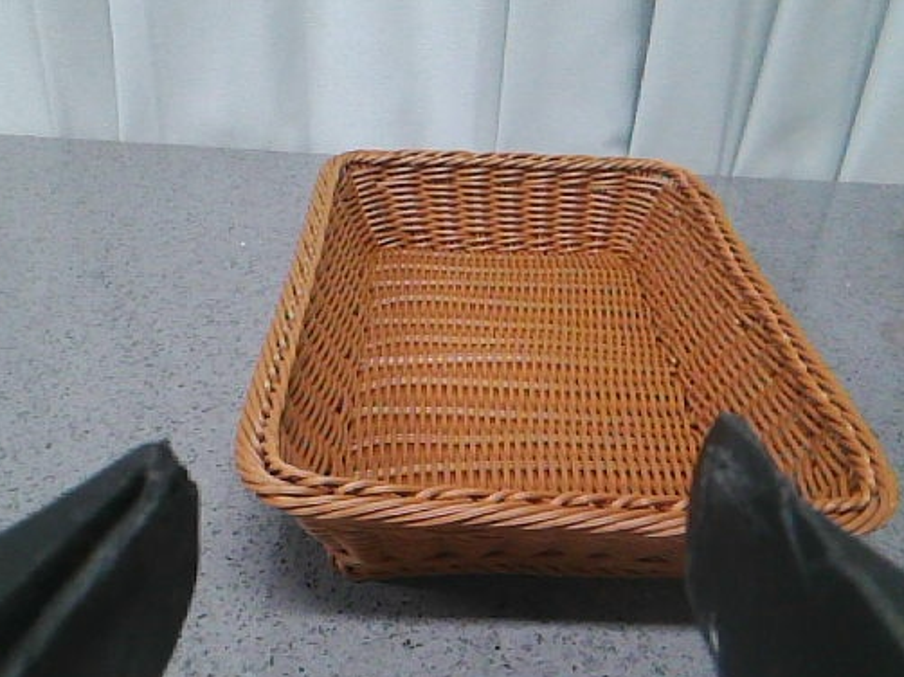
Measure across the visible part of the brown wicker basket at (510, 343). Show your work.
True size ≈ 24.3 cm
Edge pixels: (258, 364), (823, 364)
Apparent size = 823 - 258 = 565 px
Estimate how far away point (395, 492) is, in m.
0.299
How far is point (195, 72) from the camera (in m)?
0.721
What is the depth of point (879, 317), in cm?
56.7
